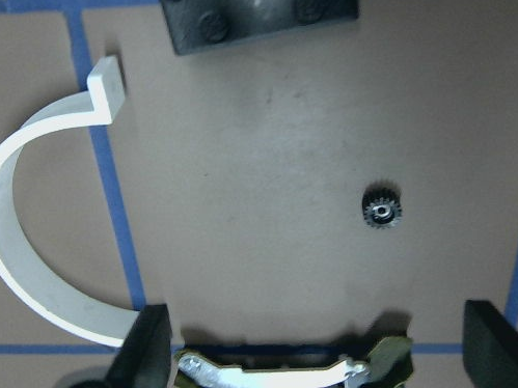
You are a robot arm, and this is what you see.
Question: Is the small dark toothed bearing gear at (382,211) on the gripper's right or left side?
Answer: Right, as far as I can tell.

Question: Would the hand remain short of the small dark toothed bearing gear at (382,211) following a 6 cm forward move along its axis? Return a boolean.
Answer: true

